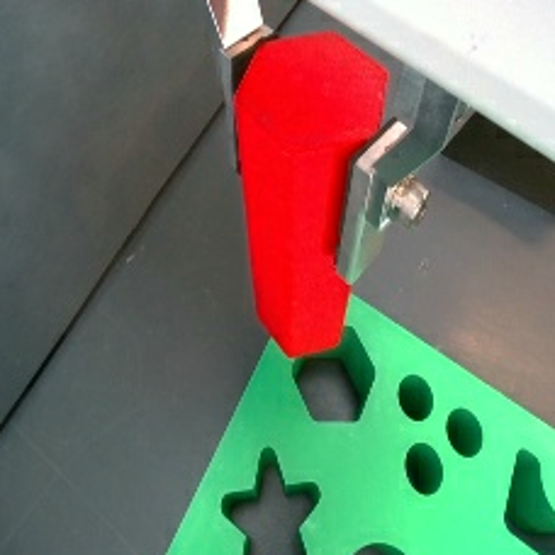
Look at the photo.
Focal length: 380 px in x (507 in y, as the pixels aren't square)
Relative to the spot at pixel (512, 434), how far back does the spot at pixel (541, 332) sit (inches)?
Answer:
3.0 inches, approximately.
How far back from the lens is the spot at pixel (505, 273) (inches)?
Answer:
12.8 inches.
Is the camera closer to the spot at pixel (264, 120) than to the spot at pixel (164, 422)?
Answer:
yes
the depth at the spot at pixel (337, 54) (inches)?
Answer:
5.0 inches, roughly.
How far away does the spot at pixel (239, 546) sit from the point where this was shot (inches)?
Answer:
8.2 inches, roughly.
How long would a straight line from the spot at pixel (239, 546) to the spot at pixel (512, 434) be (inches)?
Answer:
Straight line: 6.6 inches.
